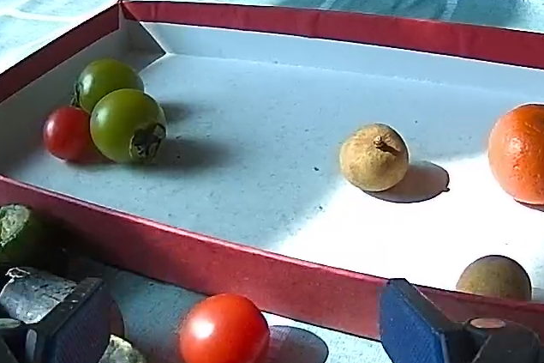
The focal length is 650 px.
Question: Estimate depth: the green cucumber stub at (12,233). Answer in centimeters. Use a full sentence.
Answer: From where the picture was taken, the green cucumber stub at (12,233) is about 22.1 cm away.

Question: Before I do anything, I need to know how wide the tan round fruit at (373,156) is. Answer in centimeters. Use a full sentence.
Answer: The width across the tan round fruit at (373,156) works out to 2.8 cm.

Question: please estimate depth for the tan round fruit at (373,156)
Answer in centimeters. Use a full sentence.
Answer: The tan round fruit at (373,156) appears at a camera distance of 25.2 cm.

